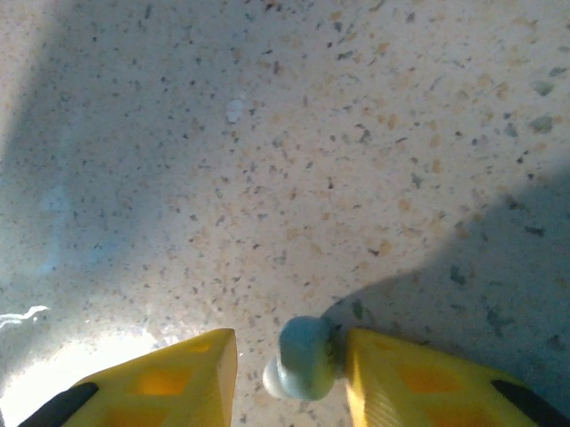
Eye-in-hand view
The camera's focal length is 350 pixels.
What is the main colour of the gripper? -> Yellow
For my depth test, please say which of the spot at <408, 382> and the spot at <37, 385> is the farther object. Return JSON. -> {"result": "spot at <37, 385>"}
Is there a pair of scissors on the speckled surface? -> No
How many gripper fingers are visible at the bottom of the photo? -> Two
